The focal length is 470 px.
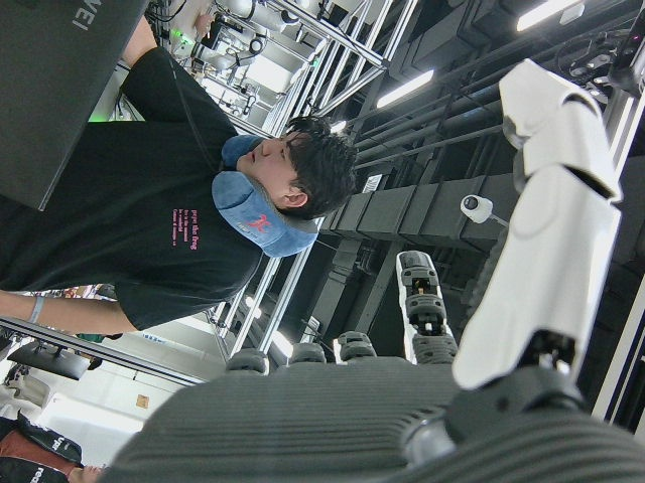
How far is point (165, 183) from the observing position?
3.097 feet

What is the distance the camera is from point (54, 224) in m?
0.901

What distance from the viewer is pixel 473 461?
0.064 m

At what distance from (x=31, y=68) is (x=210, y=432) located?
1.973 feet

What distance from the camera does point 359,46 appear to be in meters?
2.322

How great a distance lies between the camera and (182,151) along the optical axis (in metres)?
0.962

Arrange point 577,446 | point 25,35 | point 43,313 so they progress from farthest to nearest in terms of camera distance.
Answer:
point 43,313 > point 25,35 > point 577,446

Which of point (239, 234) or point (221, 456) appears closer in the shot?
point (221, 456)

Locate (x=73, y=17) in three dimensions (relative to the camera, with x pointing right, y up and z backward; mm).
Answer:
(-292, 265, -542)

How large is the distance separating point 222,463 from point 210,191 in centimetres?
94.2

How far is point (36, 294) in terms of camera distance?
98.3 cm

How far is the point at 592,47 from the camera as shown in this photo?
0.596 metres

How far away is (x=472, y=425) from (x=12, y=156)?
1.984ft

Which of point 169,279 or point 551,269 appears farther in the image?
point 169,279

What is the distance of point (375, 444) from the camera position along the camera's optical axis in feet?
0.239

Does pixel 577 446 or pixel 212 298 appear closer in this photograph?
pixel 577 446

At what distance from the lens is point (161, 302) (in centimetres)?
96.5

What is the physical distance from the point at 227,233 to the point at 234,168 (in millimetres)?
138

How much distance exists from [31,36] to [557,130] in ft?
2.036

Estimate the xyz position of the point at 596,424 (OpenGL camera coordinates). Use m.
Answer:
(0.037, -0.025, -0.064)

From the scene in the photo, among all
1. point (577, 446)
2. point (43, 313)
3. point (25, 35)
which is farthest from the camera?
point (43, 313)

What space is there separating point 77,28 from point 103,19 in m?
0.032

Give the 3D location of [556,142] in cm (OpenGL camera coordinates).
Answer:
(4.5, 2.0, -9.0)
